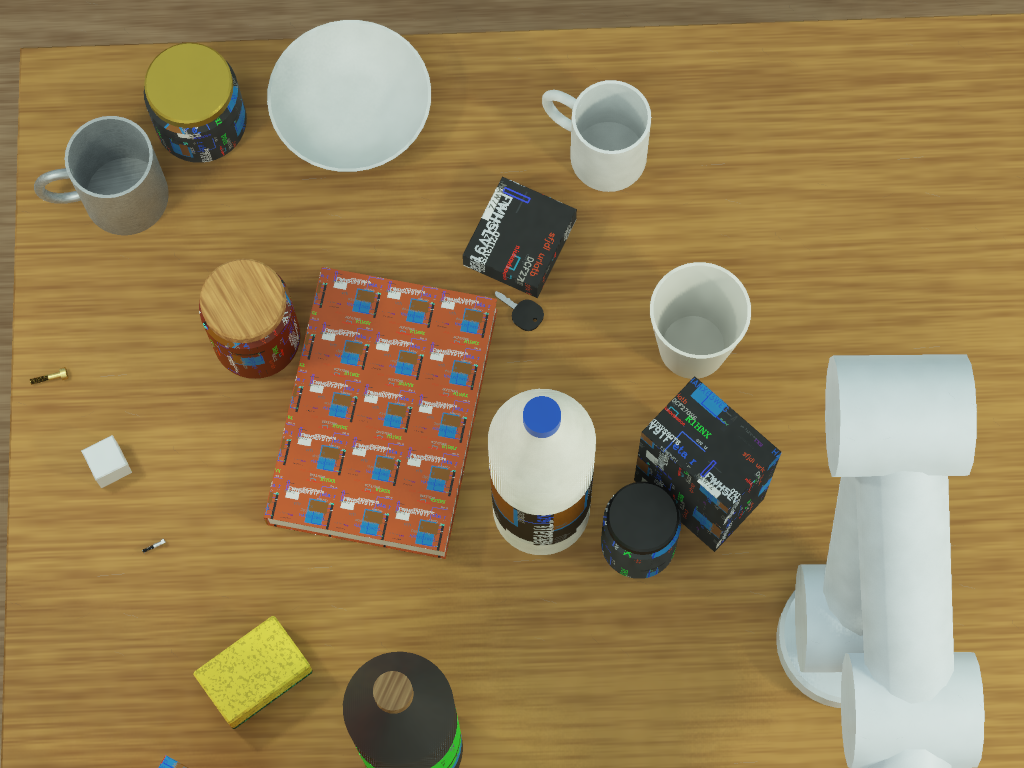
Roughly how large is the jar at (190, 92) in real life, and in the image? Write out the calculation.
Actual size: about 11.5 cm
Edges: (177, 45), (211, 160)
Size in the image = sqrt((211 - 177)^2 + (160 - 45)^2) = 120 px
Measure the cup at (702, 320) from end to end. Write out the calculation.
Actual size: about 9.6 cm
Edges: (688, 264), (716, 369)
Size in the image = sqrt((716 - 688)^2 + (369 - 264)^2) = 109 px
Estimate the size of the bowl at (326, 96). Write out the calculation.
Actual size: about 15.3 cm
Edges: (267, 96), (430, 96)
Size in the image = 430 - 267 = 163 px
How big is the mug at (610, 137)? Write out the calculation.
Actual size: about 10.1 cm
Edges: (587, 88), (632, 182)
Size in the image = sqrt((632 - 587)^2 + (182 - 88)^2) = 104 px
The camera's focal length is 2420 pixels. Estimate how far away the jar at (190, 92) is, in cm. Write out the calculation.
Depth = focal length * actual size / size in the image = 2420 * 11.5 / 120 = 231.9 cm
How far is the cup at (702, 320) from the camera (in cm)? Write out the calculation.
Depth = focal length * actual size / size in the image = 2420 * 9.6 / 109 = 213.1 cm
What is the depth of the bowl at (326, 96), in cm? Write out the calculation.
Depth = focal length * actual size / size in the image = 2420 * 15.3 / 163 = 227.2 cm
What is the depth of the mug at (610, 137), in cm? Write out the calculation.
Depth = focal length * actual size / size in the image = 2420 * 10.1 / 104 = 235.0 cm
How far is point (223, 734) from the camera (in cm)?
213.4
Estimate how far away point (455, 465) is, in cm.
217.0
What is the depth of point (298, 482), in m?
2.17
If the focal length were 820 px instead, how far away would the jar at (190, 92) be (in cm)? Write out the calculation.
Depth = focal length * actual size / size in the image = 820 * 11.5 / 120 = 78.6 cm
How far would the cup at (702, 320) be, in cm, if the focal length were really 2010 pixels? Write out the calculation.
Depth = focal length * actual size / size in the image = 2010 * 9.6 / 109 = 177.0 cm
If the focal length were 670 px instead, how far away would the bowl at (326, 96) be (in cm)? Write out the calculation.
Depth = focal length * actual size / size in the image = 670 * 15.3 / 163 = 62.9 cm
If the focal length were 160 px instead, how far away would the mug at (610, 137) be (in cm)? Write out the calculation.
Depth = focal length * actual size / size in the image = 160 * 10.1 / 104 = 15.5 cm
